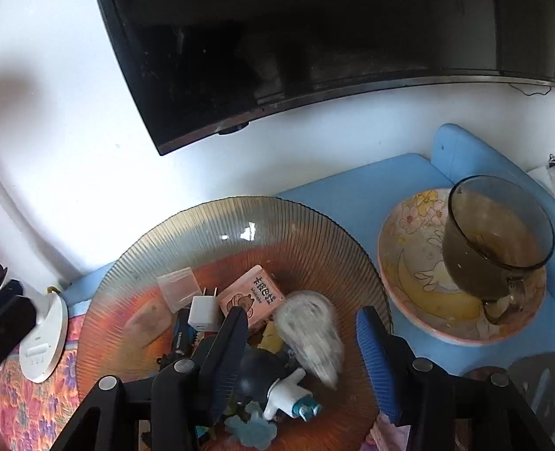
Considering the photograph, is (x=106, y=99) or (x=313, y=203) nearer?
(x=106, y=99)

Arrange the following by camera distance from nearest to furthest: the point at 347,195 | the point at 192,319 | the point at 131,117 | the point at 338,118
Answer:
the point at 192,319
the point at 131,117
the point at 338,118
the point at 347,195

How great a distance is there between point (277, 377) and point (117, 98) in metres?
0.312

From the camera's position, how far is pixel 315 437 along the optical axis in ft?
0.455

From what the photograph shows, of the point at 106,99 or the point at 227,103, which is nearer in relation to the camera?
the point at 227,103

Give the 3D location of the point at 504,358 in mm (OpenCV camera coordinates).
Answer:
(200, 115, 154)

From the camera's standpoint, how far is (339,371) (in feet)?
0.575

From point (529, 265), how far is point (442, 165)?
0.216 metres

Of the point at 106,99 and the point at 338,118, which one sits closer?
the point at 106,99

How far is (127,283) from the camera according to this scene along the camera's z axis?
0.250 m

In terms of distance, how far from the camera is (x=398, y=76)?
0.639ft

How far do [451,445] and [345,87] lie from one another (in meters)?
0.229

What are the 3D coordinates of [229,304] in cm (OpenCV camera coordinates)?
(-4.5, 7.3, 24.0)

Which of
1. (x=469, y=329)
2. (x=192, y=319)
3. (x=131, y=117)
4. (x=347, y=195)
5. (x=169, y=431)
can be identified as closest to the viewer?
(x=169, y=431)

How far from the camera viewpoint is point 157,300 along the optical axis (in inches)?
10.59

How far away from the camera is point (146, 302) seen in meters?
0.261

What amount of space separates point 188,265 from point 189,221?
0.051 metres

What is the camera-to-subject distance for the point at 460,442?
0.121 metres

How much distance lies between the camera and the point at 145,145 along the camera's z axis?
0.285m

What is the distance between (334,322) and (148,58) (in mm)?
243

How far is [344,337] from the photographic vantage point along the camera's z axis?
19.3cm

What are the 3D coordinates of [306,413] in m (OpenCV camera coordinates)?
(0.016, 0.117, 0.139)

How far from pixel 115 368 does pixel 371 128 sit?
1.366 feet
